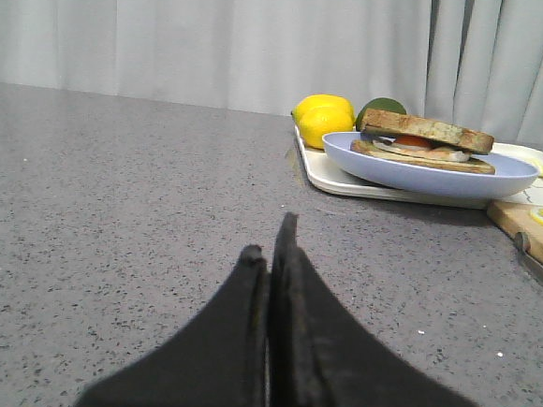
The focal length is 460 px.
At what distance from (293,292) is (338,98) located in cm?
58.2

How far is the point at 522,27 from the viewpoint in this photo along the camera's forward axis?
0.741 m

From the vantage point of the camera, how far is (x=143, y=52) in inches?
28.95

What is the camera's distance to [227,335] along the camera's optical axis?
0.236 feet

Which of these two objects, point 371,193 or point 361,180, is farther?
point 361,180

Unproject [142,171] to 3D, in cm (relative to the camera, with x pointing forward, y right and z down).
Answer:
(46.0, -12.8, -3.2)

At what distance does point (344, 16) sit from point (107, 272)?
59.3 cm

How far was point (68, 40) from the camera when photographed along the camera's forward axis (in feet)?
2.378

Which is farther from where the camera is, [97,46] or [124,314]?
[97,46]

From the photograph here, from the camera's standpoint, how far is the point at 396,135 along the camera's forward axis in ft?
1.637

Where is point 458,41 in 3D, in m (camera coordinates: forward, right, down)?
(0.744, 0.309, -0.268)

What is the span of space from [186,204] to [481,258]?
247mm

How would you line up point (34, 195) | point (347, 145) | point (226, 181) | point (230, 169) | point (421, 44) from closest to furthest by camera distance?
point (34, 195) < point (226, 181) < point (230, 169) < point (347, 145) < point (421, 44)

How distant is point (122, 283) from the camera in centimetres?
28.4

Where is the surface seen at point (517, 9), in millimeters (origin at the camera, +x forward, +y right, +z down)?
(731, 401, -316)

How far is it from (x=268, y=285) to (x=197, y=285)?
0.635ft

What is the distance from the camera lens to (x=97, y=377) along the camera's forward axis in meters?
0.218

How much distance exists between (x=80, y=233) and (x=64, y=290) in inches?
2.80

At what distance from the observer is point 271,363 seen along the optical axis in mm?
93

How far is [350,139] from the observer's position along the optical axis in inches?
22.50

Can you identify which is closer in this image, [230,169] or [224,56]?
[230,169]

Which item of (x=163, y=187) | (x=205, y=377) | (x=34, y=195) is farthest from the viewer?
(x=163, y=187)

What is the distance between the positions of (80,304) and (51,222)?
0.108 m
